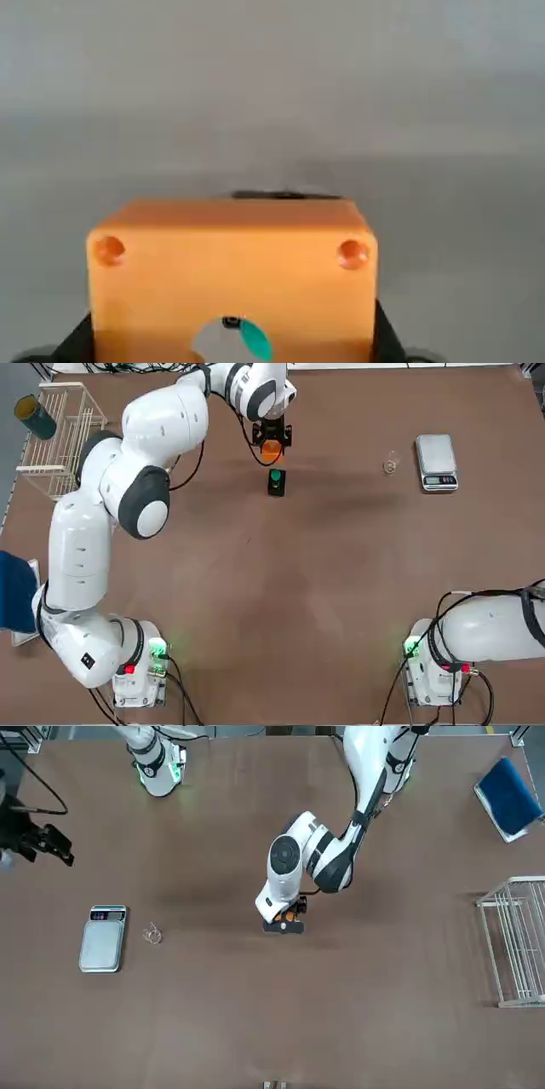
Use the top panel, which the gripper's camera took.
Input: To get the tool pointing straight at the box at pixel [229, 279], which way do I go and by how much?
Output: 1mm left and 26mm up.
